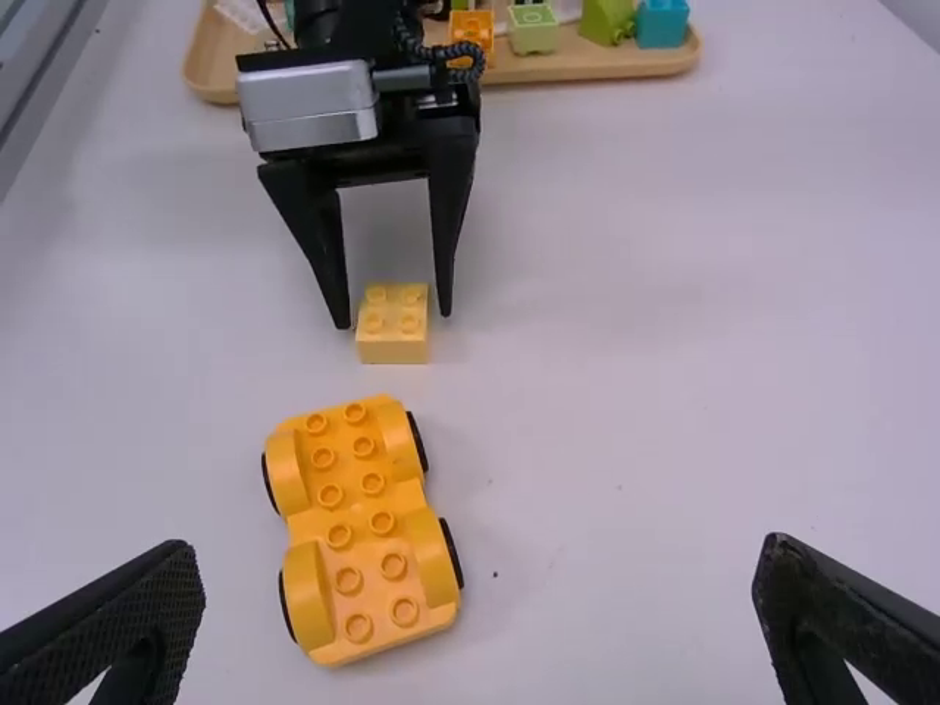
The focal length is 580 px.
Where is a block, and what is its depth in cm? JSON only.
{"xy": [392, 312], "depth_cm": 26.7}
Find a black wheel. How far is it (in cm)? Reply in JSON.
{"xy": [448, 539], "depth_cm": 20.9}
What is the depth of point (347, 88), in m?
0.19
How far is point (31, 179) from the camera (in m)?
0.35
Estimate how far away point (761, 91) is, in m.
0.41
